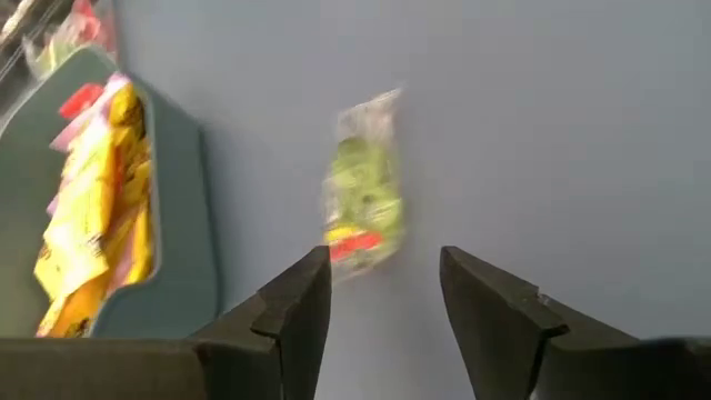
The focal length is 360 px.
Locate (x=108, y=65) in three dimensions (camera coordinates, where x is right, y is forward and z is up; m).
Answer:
(-0.125, 0.178, 0.070)

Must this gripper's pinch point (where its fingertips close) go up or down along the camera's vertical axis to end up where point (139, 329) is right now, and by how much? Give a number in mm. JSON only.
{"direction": "down", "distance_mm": 28}

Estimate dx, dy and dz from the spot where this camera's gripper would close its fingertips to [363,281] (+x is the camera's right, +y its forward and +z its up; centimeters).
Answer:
(-0.8, 2.5, -1.0)

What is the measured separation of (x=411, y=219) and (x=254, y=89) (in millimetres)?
120

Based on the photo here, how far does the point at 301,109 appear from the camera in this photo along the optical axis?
0.173 meters

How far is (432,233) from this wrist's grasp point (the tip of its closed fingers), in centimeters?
2.5

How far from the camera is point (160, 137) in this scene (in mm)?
169

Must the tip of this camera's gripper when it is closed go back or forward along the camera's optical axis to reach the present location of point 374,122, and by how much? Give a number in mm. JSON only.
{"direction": "forward", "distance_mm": 39}

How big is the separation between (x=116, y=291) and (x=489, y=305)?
120 millimetres

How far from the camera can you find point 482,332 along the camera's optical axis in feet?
0.268

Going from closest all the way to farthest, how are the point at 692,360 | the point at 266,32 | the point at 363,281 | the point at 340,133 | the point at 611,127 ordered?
1. the point at 692,360
2. the point at 611,127
3. the point at 363,281
4. the point at 340,133
5. the point at 266,32

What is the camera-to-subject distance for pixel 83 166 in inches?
6.40

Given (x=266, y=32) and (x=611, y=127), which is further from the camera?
(x=266, y=32)

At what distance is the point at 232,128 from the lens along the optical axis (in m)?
0.196

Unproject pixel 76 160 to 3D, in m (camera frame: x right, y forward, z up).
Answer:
(-0.136, 0.171, 0.021)

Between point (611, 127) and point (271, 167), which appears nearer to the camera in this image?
point (611, 127)

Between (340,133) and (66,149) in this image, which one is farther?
(66,149)

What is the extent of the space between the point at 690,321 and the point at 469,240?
0.058 m

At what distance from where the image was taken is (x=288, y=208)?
0.162m

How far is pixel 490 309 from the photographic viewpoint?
77mm

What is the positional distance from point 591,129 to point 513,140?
0.073 feet

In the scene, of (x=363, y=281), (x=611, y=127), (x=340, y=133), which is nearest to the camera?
(x=611, y=127)

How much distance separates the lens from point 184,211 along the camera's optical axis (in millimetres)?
164

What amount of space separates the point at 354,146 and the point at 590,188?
0.270 ft

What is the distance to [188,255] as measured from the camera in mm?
154

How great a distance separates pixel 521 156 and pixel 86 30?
335 mm

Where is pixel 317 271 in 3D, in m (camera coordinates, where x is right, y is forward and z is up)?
(-0.010, 0.083, -0.016)
